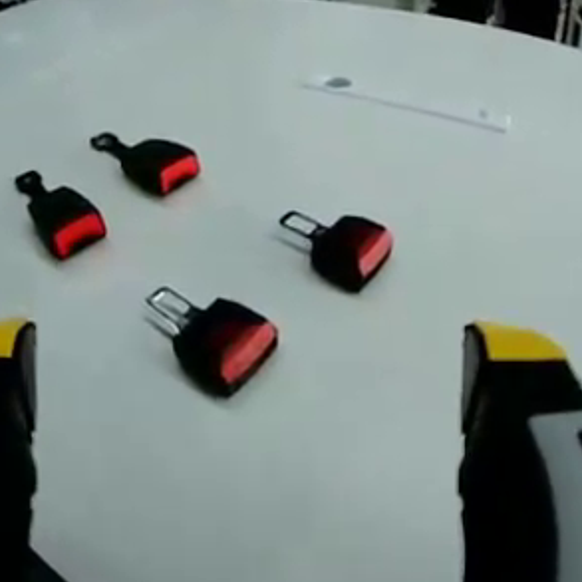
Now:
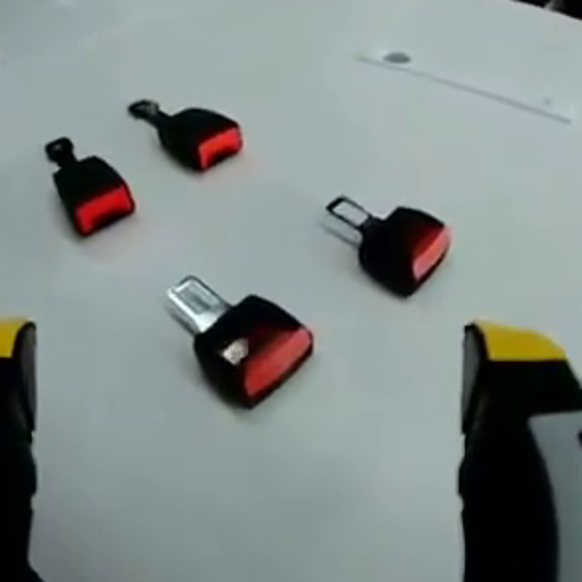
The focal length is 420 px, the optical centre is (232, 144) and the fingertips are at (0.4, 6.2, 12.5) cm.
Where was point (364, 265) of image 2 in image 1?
[316, 267]
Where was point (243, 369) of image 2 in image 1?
[218, 363]
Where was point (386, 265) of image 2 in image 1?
[335, 266]
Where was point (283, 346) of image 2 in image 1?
[251, 340]
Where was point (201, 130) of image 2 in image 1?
[161, 158]
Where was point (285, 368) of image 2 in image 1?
[254, 359]
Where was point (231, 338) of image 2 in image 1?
[204, 338]
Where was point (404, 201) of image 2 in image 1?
[348, 210]
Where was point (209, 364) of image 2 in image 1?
[187, 362]
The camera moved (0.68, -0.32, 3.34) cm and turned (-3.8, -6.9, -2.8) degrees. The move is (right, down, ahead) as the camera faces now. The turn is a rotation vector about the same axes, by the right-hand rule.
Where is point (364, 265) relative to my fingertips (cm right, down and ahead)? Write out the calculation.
Match in image 1: (316, 267)
Lens distortion: too large to triangulate
Estimated depth ≈ 24.6 cm
Right of the camera ≈ 8.3 cm
Down from the camera ≈ 7.5 cm
From the fingertips = (right, down, depth) − fingertips = (8.3, 7.5, 24.6) − (0.4, 6.2, 12.5) = (7.9, 1.3, 12.1) cm
Between the fingers? no
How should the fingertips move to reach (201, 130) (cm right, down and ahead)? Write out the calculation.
Match in image 1: (161, 158)
Lens distortion: too large to triangulate
Estimated depth ≈ 35.2 cm
Right of the camera = (x − centre x) × depth ÷ focal length = (201 − 232) × 35.2 ÷ 420 = -2.6 cm
Down from the camera = (y − centre y) × depth ÷ focal length = (130 − 144) × 35.2 ÷ 420 = -1.2 cm
From the fingertips = (right, down, depth) − fingertips = (-2.6, -1.2, 35.2) − (0.4, 6.2, 12.5) = (-3.0, -7.4, 22.7) cm
Between the fingers? no
